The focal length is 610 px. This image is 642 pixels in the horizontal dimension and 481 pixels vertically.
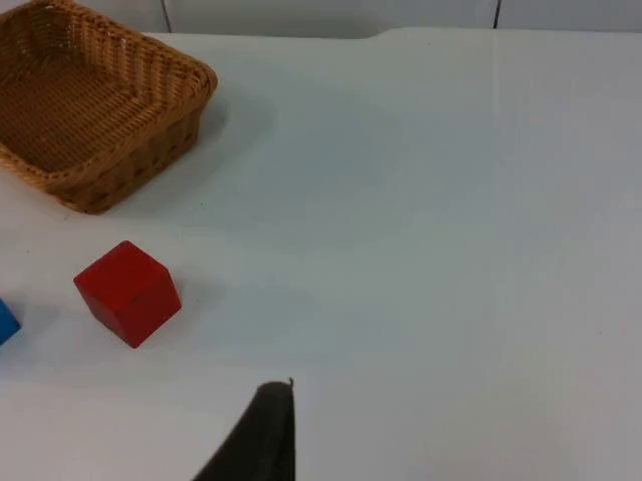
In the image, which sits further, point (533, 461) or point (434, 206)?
point (434, 206)

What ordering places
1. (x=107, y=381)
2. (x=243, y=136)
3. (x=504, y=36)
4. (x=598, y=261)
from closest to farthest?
(x=107, y=381) < (x=598, y=261) < (x=243, y=136) < (x=504, y=36)

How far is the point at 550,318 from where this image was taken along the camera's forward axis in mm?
457

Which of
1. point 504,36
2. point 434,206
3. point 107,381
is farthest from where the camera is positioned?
point 504,36

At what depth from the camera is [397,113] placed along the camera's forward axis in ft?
2.04

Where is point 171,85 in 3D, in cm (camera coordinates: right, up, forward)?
(-14.7, 17.1, 60.8)

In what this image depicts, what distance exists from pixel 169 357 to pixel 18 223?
0.21 metres

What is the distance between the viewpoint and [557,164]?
1.846 ft

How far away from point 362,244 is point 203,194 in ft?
0.52

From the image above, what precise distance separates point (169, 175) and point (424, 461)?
1.148ft

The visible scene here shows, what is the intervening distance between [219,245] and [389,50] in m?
0.33

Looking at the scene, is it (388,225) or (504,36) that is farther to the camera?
(504,36)

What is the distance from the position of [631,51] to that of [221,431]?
591 mm

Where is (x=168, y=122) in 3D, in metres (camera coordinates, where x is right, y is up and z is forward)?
(-0.131, 0.117, 0.529)

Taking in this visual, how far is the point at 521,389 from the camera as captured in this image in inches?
16.56

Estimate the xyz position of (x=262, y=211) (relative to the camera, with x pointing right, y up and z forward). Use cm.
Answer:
(-5.1, 4.1, 54.3)

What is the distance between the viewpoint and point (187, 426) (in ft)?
1.36

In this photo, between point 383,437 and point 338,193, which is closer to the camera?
point 383,437

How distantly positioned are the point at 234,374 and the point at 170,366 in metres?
0.05

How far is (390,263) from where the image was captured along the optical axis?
0.50 m

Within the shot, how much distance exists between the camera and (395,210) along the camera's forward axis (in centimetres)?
53.6

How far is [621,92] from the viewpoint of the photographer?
626mm

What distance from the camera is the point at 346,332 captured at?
45.7 centimetres
